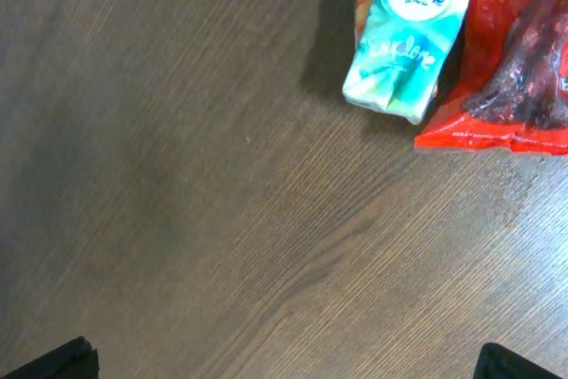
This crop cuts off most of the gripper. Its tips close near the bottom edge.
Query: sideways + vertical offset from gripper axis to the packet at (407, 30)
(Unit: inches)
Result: 2.8 to the right, 3.0 up
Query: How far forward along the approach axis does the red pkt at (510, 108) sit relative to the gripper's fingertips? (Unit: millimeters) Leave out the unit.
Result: 156
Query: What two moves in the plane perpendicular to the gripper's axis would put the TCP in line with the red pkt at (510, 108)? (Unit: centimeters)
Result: 12.7 to the right, 3.5 up
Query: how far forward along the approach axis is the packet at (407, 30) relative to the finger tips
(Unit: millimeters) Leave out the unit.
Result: 186
